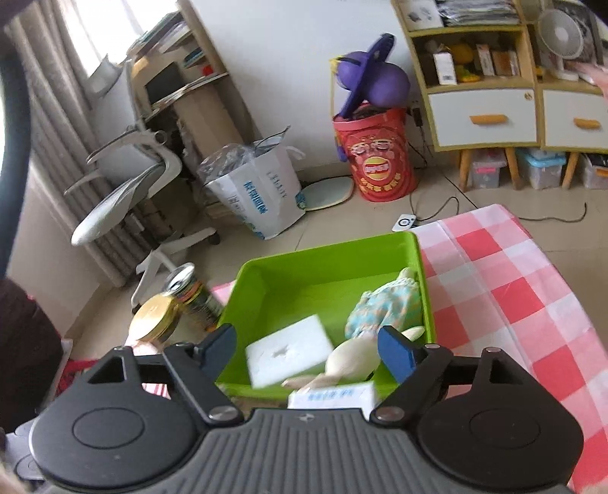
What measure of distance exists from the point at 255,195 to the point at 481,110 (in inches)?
33.75

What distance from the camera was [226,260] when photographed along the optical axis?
1186 mm

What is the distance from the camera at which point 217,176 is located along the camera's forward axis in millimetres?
1064

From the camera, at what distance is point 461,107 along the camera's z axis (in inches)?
25.88

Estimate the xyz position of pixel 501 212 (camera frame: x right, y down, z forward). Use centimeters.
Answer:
(31.6, -8.3, 37.4)

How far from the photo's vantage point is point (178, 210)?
1.63 m

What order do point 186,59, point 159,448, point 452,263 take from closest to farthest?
point 159,448 < point 452,263 < point 186,59

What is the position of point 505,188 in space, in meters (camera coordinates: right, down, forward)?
(0.727, -0.276, 0.821)

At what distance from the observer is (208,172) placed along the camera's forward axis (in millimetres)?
1056

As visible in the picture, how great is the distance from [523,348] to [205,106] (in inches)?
53.80

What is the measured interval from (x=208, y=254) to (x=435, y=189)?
1023 mm

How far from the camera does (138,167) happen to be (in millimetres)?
1011

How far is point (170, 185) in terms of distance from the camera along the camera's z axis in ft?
5.17

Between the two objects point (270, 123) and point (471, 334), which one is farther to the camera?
point (270, 123)

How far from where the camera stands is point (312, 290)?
1.351 feet

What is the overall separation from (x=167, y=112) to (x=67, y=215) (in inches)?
30.01

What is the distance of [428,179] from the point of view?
102.1 cm

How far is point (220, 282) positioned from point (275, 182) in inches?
17.67

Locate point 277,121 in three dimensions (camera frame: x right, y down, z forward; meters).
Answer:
(-0.134, -0.661, 1.190)

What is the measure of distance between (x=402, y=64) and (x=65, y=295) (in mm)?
2008

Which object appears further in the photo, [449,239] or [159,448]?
[449,239]

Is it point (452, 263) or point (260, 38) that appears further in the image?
point (260, 38)

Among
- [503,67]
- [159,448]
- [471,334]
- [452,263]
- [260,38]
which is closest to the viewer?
[159,448]
